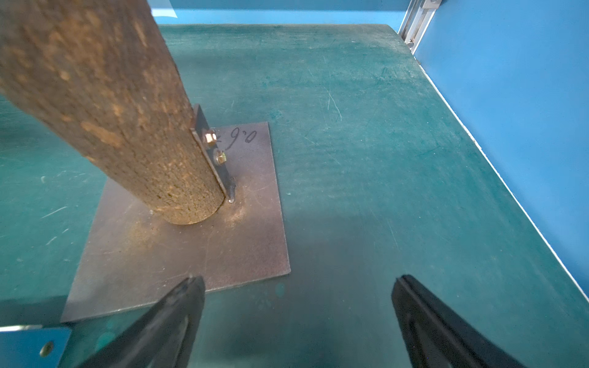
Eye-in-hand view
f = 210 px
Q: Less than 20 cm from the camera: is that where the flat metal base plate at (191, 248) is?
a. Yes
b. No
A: a
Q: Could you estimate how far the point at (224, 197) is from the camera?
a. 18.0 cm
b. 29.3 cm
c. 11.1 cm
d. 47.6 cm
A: a
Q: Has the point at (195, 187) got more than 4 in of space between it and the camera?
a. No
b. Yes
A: b
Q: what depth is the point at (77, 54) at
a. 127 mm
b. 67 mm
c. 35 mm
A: b
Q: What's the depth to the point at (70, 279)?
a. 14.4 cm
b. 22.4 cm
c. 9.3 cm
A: a
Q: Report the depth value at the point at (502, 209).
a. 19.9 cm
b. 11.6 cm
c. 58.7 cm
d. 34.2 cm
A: a
